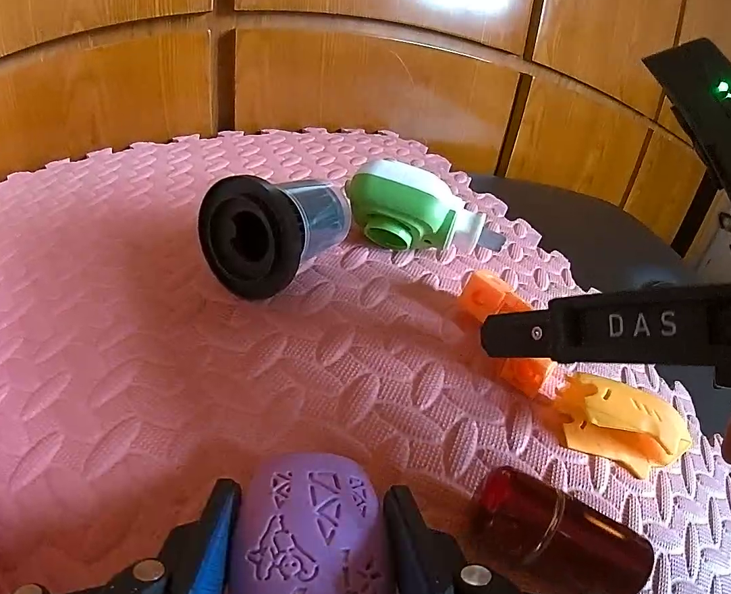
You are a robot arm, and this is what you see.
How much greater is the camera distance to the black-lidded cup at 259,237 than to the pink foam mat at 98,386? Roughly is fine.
around 4 cm
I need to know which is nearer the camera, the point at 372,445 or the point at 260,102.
the point at 372,445
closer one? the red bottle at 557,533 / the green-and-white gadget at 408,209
the red bottle
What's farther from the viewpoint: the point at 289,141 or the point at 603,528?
the point at 289,141
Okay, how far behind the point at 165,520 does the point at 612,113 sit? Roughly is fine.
around 48 cm
